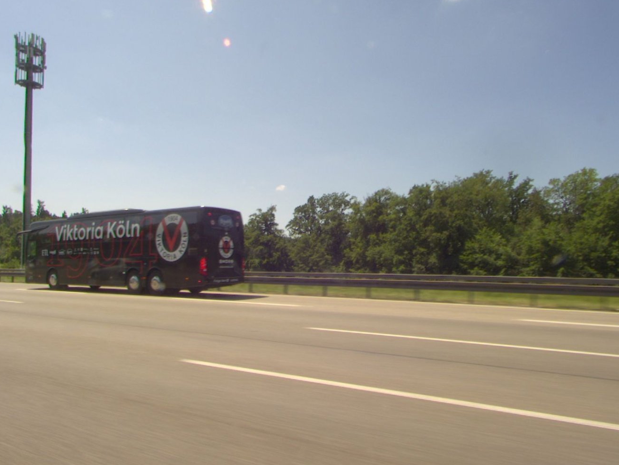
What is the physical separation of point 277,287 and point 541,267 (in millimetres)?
59920

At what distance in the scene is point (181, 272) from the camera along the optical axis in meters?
18.1

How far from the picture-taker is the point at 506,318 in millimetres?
11813

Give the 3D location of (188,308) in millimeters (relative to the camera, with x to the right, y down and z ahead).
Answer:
(-3783, 2293, 14402)

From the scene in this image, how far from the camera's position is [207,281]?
1735 centimetres

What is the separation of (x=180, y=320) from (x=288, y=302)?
5540 millimetres

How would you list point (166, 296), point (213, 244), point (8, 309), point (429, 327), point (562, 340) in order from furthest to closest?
1. point (166, 296)
2. point (213, 244)
3. point (8, 309)
4. point (429, 327)
5. point (562, 340)

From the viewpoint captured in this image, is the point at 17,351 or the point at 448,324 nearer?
the point at 17,351

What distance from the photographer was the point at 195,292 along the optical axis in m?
21.3

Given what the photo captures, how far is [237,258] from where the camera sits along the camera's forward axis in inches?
717

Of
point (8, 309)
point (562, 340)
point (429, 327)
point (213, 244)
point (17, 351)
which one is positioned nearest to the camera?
point (17, 351)

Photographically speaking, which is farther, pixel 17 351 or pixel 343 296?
pixel 343 296

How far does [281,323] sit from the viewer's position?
11.0 meters

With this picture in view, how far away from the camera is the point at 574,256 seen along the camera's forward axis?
72.9 metres

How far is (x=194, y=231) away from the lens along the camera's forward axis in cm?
1781

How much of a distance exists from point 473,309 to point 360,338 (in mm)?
6639

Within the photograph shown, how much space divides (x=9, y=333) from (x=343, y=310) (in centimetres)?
846

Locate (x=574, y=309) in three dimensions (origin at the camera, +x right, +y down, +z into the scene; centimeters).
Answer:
(827, 231, 1448)

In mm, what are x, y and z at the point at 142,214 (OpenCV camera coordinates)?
(-7134, -737, 19778)

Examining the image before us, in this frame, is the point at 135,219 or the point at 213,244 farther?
the point at 135,219

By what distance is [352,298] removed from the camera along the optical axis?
61.0 ft

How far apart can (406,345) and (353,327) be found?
84.8 inches

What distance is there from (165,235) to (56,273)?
8140mm
